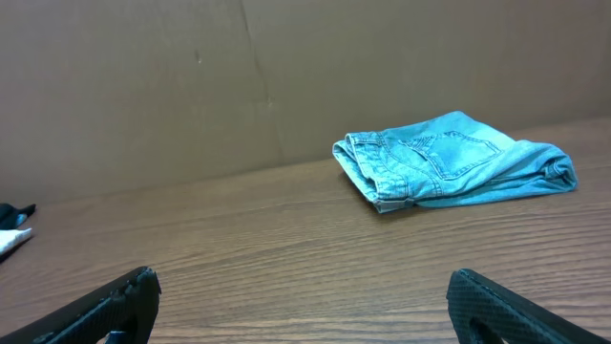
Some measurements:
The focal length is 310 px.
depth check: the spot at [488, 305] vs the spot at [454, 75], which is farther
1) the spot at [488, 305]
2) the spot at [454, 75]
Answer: 2
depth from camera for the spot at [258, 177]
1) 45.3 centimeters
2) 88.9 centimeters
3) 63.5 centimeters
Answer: 3
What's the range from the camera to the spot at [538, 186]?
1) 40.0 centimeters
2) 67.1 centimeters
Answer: 1
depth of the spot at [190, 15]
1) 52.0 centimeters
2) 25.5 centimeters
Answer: 1
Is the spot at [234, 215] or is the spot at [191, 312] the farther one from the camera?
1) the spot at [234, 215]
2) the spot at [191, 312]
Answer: 1
